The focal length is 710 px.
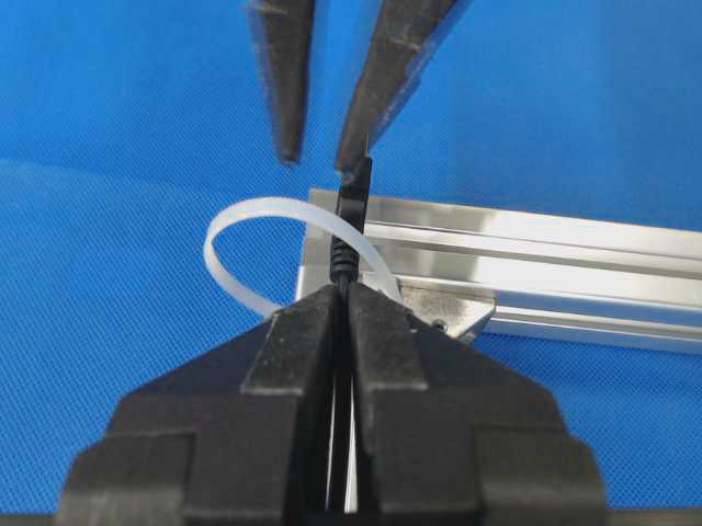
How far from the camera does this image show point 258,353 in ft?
0.35

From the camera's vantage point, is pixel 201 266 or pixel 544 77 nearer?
pixel 201 266

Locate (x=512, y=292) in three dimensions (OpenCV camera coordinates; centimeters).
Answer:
(4.6, 0.5, 19.9)

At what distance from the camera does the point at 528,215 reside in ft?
0.69

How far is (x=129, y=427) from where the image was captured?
0.275 ft

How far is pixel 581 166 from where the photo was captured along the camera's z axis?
0.860ft

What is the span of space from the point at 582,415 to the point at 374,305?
0.352 ft

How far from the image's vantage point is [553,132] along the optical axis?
0.886 feet

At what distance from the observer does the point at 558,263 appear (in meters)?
0.20

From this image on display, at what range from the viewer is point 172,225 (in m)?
0.24

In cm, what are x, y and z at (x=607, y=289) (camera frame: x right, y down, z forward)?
(7.3, 0.5, 20.0)

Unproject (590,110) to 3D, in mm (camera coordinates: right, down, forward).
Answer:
(95, -63, 278)

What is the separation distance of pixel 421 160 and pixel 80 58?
0.445 feet

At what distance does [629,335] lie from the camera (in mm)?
213

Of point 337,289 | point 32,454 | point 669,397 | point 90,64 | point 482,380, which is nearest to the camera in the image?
point 482,380

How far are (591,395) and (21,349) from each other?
0.17m

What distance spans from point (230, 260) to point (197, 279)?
12 mm

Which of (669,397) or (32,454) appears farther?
(669,397)

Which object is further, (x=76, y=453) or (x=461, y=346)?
(x=76, y=453)

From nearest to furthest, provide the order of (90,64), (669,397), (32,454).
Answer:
1. (32,454)
2. (669,397)
3. (90,64)

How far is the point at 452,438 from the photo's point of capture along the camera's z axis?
0.08 m

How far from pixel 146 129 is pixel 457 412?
0.20 metres
